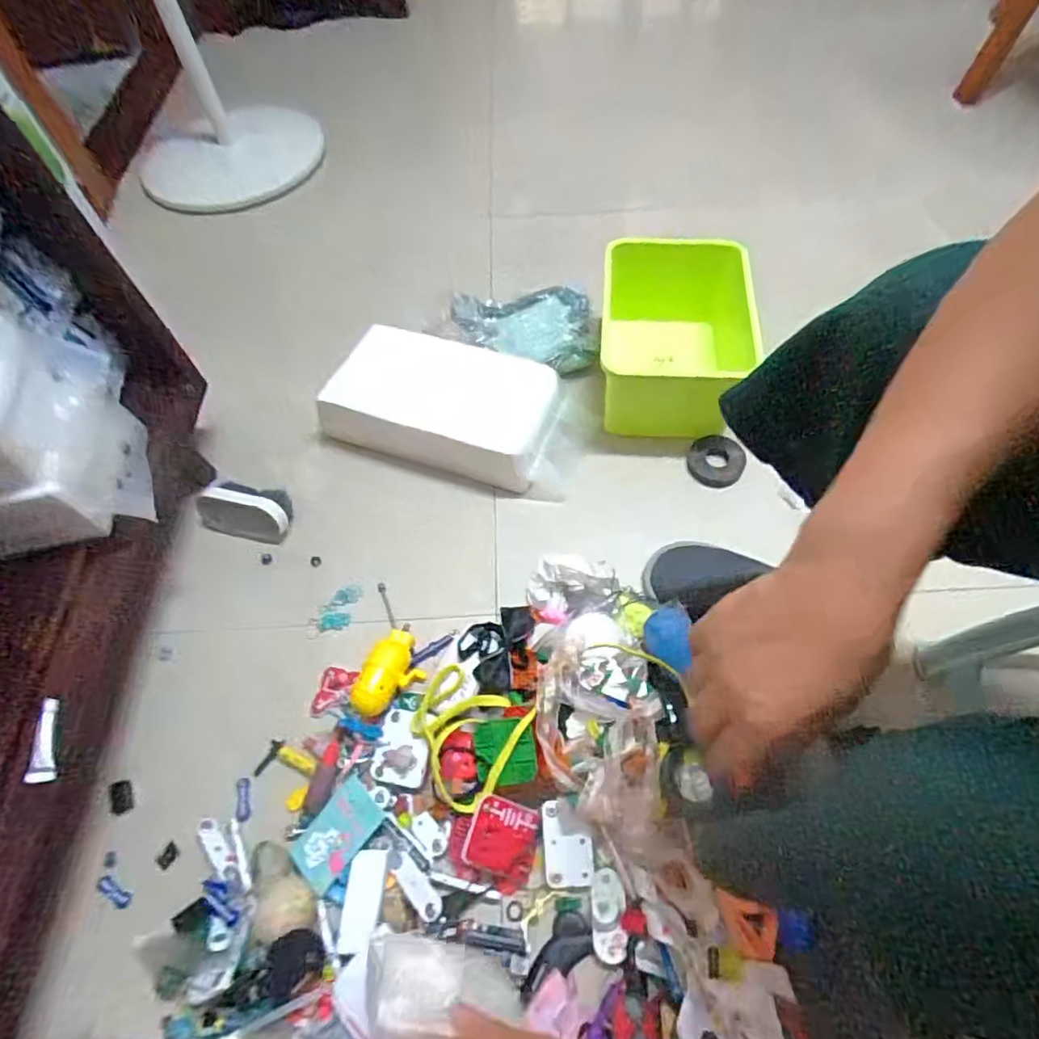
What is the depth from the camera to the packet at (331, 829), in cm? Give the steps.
Edge pixels: (370, 792), (302, 876)
Real size across the view ≈ 10.8 cm
Apparent size = √((370 - 302)² + (876 - 792)²) = 108 px
Focal length ≈ 580 px
Distance from the camera = focal length · real size / apparent size = 580 · 10.8 / 108 = 58.0 cm
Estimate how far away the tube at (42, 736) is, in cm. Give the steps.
Edge pixels: (58, 699), (37, 784)
Real size across the view ≈ 8.5 cm
Apparent size = √((58 - 37)² + (784 - 699)²) = 88 px
Distance from the camera = focal length · real size / apparent size = 580 · 8.5 / 88 = 56.0 cm
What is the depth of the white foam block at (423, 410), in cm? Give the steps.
Edge pixels: (330, 377), (548, 443)
Real size across the view ≈ 32.8 cm
Apparent size = √((548 - 330)² + (443 - 377)²) = 228 px
Distance from the camera = focal length · real size / apparent size = 580 · 32.8 / 228 = 83.4 cm
